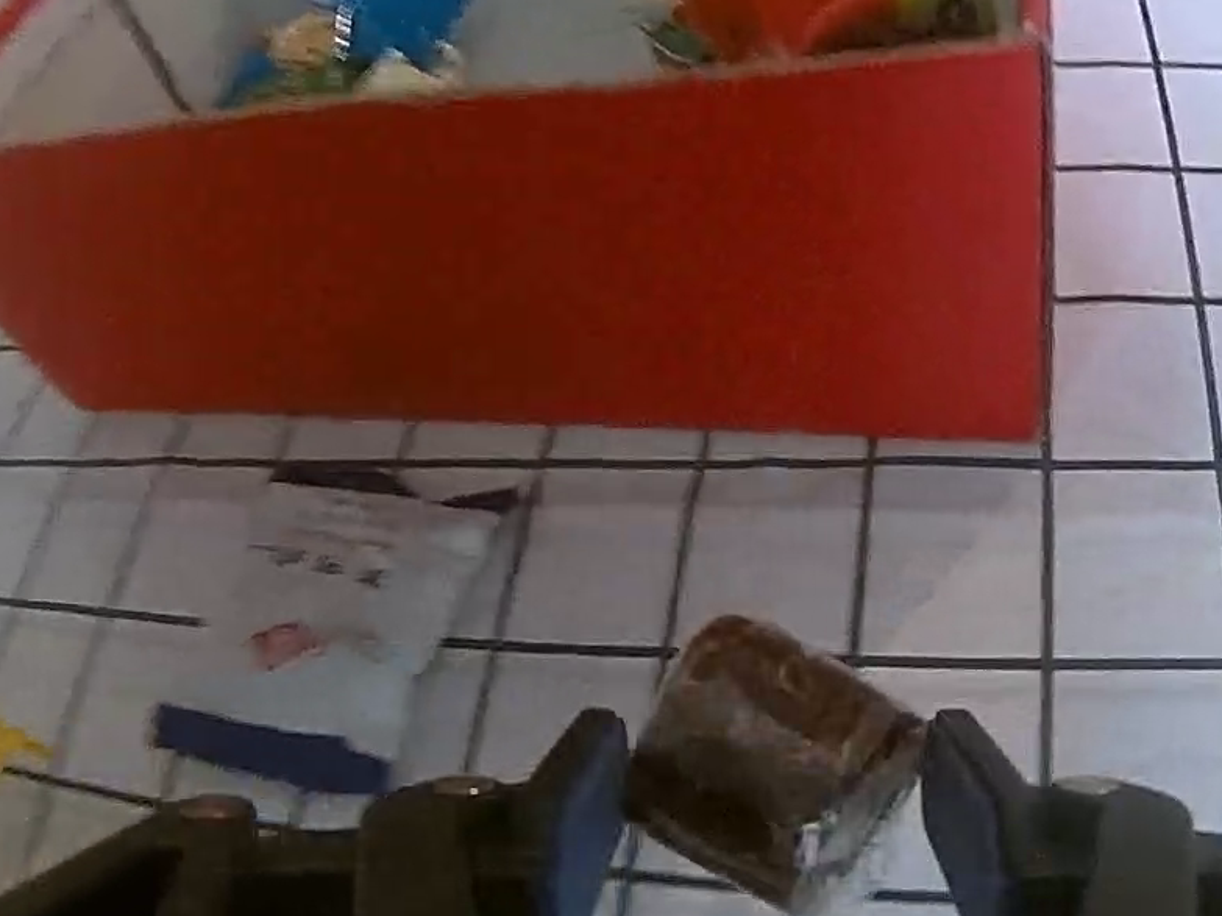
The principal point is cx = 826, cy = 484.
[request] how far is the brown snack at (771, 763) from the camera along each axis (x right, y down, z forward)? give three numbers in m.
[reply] [-0.001, 0.035, 0.134]
